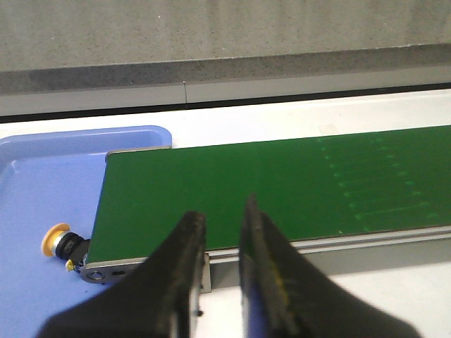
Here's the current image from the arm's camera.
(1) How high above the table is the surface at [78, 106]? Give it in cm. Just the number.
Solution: 1.8
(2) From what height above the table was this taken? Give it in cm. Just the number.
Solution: 34.5
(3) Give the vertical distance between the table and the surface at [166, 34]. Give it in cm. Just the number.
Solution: 9.5
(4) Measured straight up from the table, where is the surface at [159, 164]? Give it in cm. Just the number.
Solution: 6.6
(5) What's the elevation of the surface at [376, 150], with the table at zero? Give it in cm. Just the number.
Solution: 6.5
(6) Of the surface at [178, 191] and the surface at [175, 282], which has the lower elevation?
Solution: surface at [178, 191]
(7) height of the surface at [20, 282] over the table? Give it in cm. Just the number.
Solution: 0.0
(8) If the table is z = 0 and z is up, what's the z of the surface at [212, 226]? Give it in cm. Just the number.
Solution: 6.4
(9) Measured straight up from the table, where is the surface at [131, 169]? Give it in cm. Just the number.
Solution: 6.6
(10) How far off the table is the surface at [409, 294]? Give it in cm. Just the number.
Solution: 0.0
